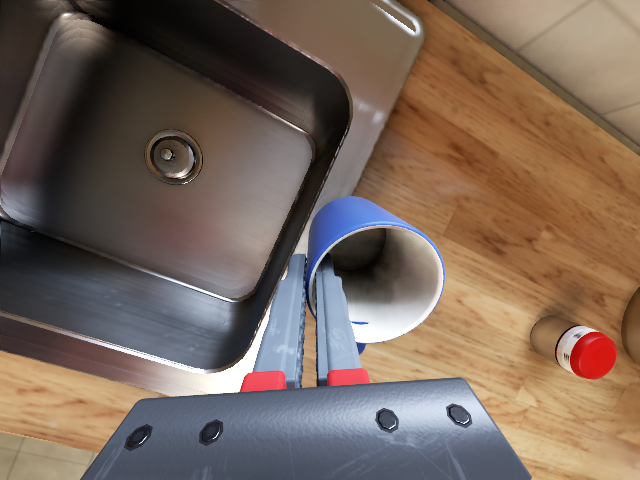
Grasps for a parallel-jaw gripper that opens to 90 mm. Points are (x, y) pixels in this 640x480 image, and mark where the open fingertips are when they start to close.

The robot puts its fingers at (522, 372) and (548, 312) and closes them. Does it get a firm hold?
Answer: No

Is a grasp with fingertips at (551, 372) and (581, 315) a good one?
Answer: Yes

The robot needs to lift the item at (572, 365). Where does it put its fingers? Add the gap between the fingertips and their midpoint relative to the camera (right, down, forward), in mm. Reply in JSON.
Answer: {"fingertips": [[554, 372], [583, 317]], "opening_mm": 83, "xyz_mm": [332, 140, 307]}

